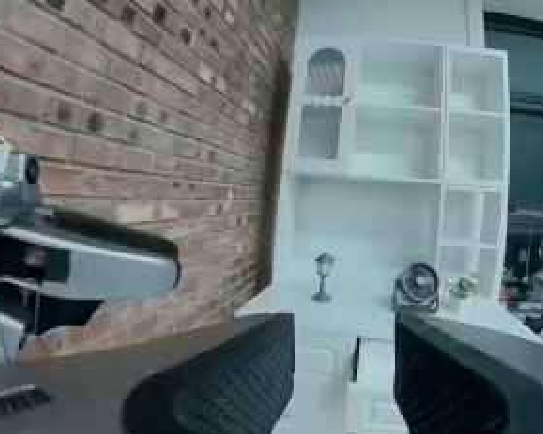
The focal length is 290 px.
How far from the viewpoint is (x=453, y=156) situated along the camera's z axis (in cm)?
125.0

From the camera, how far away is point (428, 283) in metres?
0.975

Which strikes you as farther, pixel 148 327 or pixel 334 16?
pixel 334 16

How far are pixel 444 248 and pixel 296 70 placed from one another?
3.888 ft

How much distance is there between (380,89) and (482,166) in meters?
0.669

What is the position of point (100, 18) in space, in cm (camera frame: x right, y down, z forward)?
(-36.1, -37.1, 48.3)

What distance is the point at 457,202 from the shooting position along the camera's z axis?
132.4 cm

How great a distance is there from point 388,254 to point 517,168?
1150 millimetres

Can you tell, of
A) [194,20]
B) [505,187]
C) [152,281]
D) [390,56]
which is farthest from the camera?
[390,56]

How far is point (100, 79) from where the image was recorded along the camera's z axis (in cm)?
53.5

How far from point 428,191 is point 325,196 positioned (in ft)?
1.831

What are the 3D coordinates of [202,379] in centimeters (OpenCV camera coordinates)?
(-1.9, 4.3, 7.5)

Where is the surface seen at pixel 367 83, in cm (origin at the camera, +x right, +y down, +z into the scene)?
(48.4, -69.9, 135.8)

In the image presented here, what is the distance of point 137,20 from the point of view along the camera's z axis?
565 mm

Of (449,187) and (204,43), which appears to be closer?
(204,43)

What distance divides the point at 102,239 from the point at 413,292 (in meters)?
1.039

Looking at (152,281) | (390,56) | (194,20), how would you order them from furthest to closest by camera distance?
(390,56), (194,20), (152,281)

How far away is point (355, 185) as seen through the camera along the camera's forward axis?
148.5cm

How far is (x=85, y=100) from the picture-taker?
20.34 inches

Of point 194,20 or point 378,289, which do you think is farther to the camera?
point 378,289

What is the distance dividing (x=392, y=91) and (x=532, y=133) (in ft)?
3.839

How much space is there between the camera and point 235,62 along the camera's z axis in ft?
3.280

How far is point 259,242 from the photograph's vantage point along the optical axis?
4.955ft
